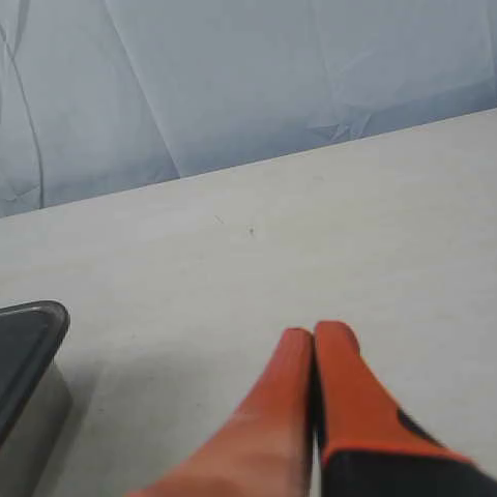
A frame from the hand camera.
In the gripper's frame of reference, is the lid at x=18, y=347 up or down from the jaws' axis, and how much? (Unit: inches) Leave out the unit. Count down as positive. 4.3
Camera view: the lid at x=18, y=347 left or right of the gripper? left
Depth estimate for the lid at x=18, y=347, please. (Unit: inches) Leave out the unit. 12.6
